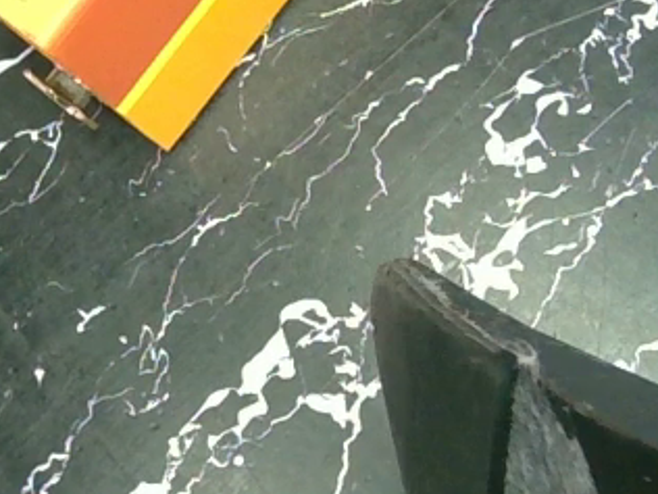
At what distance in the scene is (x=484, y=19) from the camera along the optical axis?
0.40 metres

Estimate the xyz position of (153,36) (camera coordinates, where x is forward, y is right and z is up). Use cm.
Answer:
(32.1, -6.4, 7.7)

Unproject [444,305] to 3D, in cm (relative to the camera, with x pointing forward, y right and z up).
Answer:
(12.2, 1.4, -0.7)

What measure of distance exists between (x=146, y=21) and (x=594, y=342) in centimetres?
21.5

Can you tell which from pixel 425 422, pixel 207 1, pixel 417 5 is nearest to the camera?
pixel 425 422

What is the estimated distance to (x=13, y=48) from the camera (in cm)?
42.4

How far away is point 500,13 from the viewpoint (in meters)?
0.40

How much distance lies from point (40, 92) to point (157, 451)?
0.580 ft

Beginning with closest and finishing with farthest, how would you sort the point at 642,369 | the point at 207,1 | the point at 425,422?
1. the point at 425,422
2. the point at 207,1
3. the point at 642,369

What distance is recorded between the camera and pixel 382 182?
398 mm

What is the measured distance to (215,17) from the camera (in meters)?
0.35

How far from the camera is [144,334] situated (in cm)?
39.9

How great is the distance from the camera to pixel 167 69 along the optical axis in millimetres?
343

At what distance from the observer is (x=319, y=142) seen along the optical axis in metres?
0.40

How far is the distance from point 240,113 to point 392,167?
7.2cm

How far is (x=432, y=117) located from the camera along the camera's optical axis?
0.40 metres

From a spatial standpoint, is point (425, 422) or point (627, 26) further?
point (627, 26)

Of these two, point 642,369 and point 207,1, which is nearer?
point 207,1

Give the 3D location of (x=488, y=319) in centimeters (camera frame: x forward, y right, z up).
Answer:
(11.9, 1.9, -0.9)

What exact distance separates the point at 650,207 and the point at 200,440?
206 mm

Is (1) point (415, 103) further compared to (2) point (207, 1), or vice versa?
(1) point (415, 103)

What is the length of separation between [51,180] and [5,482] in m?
0.14

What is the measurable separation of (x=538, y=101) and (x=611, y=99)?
0.092ft
